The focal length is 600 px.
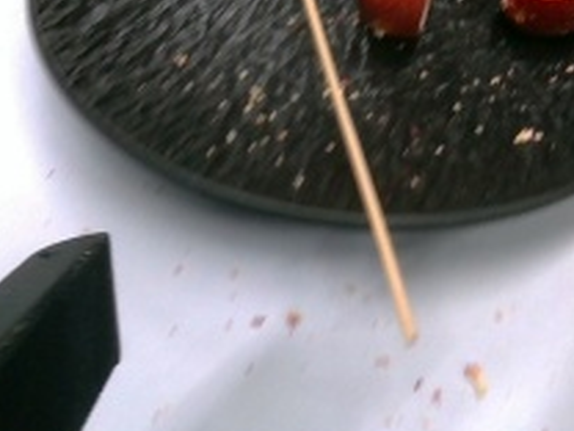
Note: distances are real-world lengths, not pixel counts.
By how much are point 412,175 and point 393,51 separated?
0.182ft

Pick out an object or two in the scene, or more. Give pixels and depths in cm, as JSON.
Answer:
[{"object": "thin wooden skewer", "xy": [346, 128], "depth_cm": 16.8}, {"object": "black round plate", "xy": [161, 51], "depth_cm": 18.0}]

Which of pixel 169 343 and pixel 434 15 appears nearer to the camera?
pixel 169 343

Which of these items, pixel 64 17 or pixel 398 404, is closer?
pixel 398 404

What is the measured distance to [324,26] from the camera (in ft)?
0.642

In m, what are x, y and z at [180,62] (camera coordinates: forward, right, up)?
(0.178, -0.031, 0.045)

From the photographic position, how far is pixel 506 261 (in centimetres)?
16.2

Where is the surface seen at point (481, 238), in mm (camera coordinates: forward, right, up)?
(165, 54, -7)

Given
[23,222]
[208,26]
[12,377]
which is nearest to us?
[12,377]

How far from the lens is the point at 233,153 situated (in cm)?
15.4

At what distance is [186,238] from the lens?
0.162m

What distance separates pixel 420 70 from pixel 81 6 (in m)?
0.105

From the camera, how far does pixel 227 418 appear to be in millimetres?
137

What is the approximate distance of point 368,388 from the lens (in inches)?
5.60

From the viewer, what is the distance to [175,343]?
14.6 cm

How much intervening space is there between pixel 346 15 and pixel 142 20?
6.6 cm

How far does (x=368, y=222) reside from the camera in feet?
0.460

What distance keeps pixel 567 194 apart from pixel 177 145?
0.323 ft
